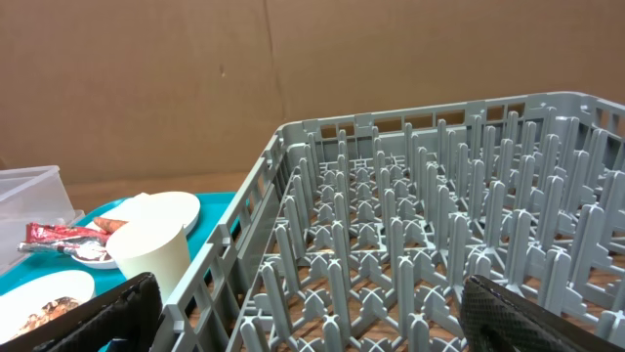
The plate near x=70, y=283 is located 38 cm from the end effector's fingertips.
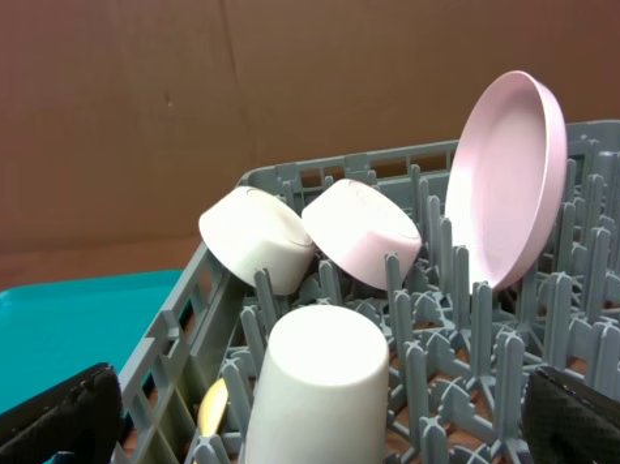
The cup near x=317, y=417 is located 10 cm from the end effector's fingertips.
